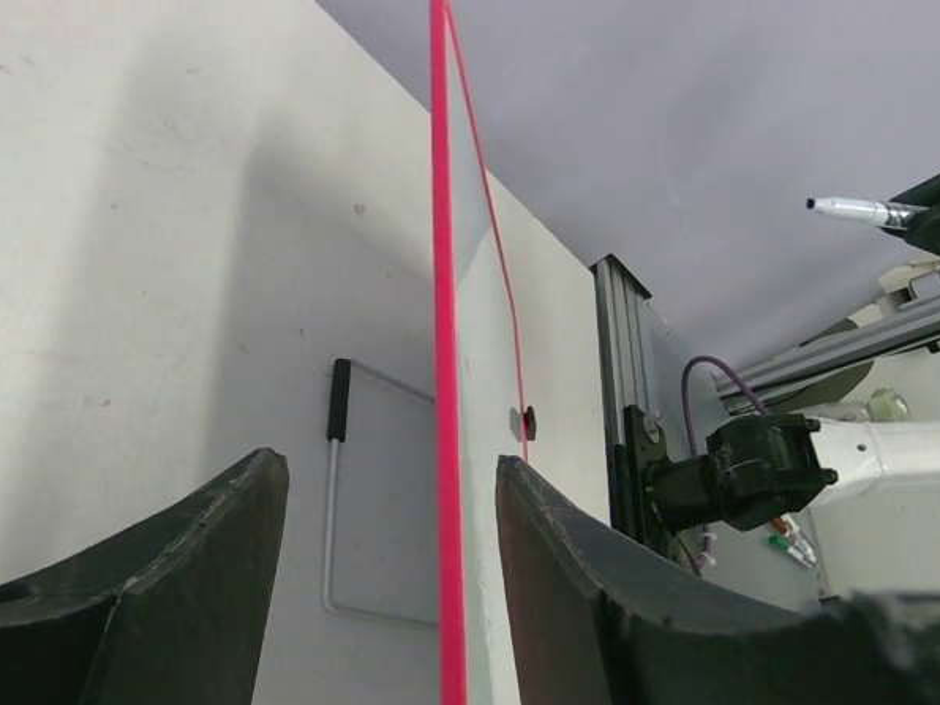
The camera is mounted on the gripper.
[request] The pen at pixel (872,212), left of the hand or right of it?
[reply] right
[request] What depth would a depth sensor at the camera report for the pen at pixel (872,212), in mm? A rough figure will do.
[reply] 274 mm
